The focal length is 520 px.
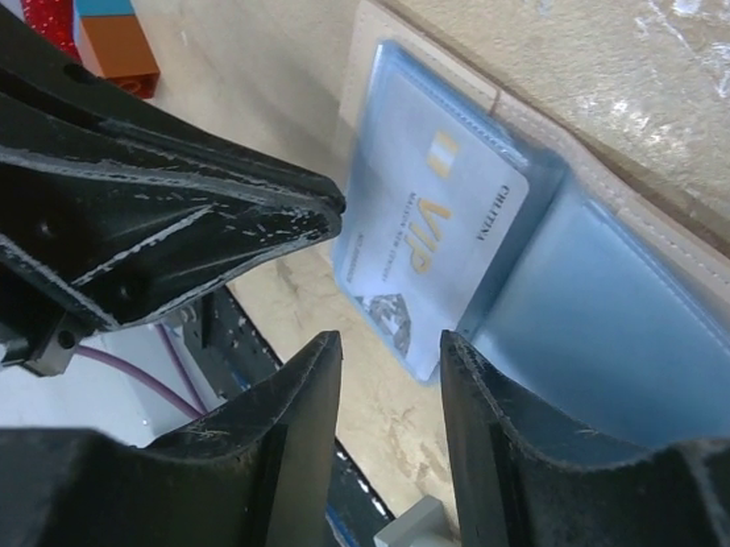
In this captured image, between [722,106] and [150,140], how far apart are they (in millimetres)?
134

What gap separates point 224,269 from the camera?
0.164m

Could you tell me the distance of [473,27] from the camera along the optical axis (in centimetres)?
13.2

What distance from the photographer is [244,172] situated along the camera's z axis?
0.479 ft

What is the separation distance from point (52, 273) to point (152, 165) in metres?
0.045

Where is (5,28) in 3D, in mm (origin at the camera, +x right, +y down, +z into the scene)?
(-93, -64, 139)

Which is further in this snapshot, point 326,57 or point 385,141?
point 326,57

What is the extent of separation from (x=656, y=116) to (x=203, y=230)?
12.2 cm

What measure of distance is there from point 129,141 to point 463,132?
0.285ft

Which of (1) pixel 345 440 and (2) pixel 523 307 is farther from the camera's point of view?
(1) pixel 345 440

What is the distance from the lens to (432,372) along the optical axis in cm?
17.2

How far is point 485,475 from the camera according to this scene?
2.96 inches

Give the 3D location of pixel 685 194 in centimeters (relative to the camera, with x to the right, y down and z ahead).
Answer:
(6.7, -1.6, 10.4)

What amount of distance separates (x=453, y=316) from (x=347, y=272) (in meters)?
0.055

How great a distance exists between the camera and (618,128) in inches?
4.35

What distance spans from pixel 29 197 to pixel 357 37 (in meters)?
0.106

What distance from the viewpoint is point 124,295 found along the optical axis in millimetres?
168

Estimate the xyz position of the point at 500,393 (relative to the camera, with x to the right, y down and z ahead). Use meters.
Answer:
(0.025, 0.022, 0.094)

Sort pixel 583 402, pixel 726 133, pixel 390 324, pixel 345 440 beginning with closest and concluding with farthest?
pixel 726 133 < pixel 583 402 < pixel 390 324 < pixel 345 440

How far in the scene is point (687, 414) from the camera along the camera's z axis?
0.327ft

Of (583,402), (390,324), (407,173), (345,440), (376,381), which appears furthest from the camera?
(345,440)

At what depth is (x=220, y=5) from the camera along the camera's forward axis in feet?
0.765

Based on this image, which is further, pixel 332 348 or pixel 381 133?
pixel 381 133
